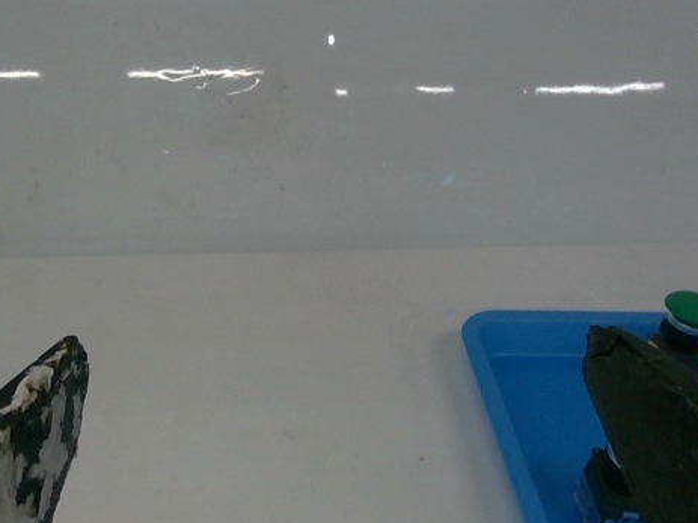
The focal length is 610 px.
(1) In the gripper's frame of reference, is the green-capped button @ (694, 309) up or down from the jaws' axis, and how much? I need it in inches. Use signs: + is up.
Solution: -7.8
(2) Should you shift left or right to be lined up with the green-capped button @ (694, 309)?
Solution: right
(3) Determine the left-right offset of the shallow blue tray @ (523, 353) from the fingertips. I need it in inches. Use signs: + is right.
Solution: 7.2
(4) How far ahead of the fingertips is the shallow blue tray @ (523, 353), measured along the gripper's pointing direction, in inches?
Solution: 11.3
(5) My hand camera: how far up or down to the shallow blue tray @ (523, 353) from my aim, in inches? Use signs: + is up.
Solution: -10.8
